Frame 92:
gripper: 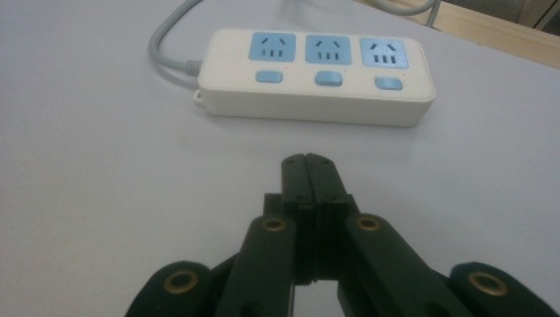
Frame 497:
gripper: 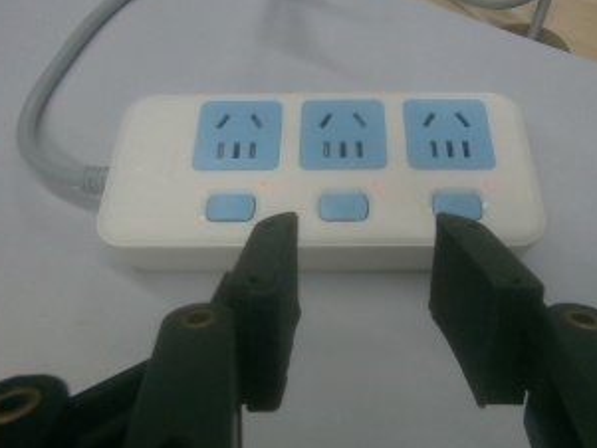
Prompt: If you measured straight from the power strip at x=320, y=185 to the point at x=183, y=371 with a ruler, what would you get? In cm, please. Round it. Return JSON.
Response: {"estimate_cm": 11}

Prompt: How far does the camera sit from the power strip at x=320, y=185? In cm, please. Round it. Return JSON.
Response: {"estimate_cm": 16}

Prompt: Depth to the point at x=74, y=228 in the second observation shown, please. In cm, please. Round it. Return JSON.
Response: {"estimate_cm": 20}

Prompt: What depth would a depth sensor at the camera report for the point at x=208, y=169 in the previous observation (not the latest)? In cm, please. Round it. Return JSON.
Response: {"estimate_cm": 20}

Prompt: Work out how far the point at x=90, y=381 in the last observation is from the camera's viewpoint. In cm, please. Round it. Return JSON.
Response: {"estimate_cm": 17}

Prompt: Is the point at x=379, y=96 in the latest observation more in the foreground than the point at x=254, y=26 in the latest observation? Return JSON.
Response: {"estimate": true}

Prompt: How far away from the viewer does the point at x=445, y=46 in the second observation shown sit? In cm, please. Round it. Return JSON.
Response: {"estimate_cm": 23}

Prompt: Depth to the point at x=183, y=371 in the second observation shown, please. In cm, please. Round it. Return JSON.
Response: {"estimate_cm": 6}

